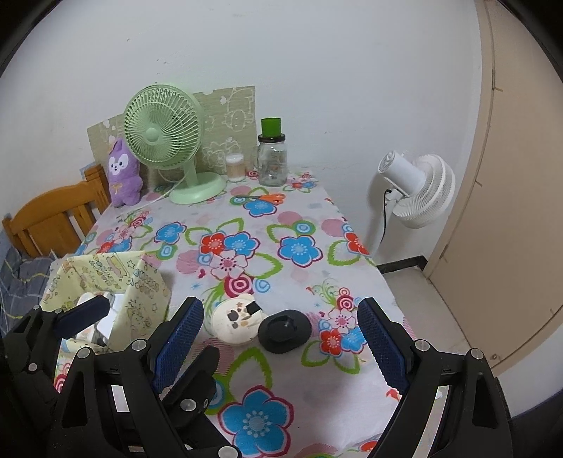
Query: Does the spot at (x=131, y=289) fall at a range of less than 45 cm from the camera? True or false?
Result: true
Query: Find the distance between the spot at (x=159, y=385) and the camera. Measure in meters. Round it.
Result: about 0.06 m
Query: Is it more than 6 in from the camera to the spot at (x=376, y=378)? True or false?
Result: true
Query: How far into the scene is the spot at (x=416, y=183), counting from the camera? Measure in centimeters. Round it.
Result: about 59 cm
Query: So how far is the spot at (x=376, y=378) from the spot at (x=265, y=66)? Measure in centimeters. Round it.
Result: about 75 cm
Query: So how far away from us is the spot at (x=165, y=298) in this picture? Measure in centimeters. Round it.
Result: about 29 cm
